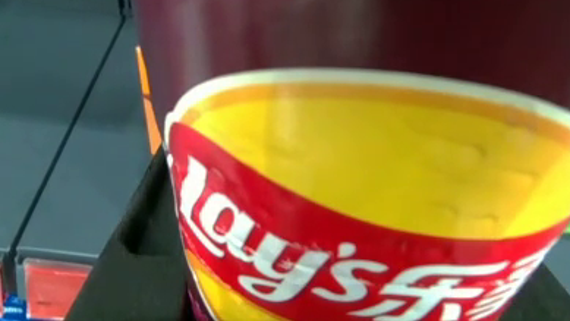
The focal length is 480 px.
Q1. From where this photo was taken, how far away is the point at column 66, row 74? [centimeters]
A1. 40.8 cm

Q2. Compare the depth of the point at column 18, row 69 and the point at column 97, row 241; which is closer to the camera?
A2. The point at column 97, row 241

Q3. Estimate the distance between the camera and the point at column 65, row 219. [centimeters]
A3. 32.8 cm

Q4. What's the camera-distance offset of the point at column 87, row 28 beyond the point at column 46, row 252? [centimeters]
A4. 13.2 cm

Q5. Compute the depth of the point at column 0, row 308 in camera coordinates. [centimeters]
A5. 32.0 cm

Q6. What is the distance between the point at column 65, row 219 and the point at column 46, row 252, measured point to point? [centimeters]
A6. 2.6 cm

